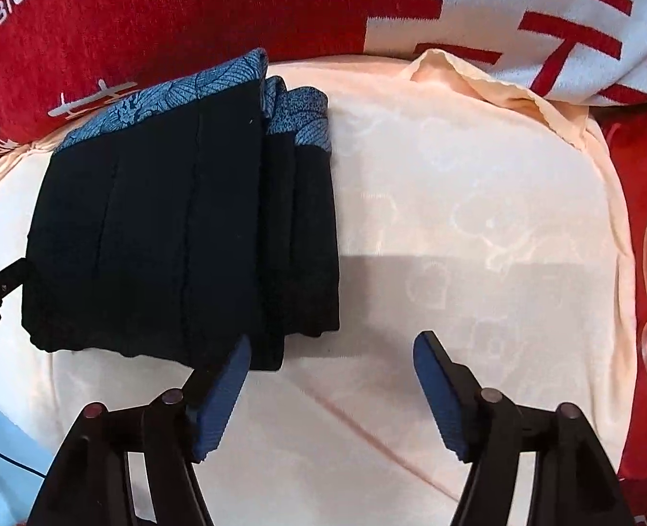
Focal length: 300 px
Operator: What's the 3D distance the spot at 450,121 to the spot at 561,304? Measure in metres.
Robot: 0.169 m
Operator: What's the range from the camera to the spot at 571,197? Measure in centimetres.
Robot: 18.8 cm
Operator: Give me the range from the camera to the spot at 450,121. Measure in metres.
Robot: 0.201 m
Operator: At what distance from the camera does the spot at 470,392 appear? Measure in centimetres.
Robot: 7.3 cm
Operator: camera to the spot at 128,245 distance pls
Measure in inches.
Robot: 5.7 in
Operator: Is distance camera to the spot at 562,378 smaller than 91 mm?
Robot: No
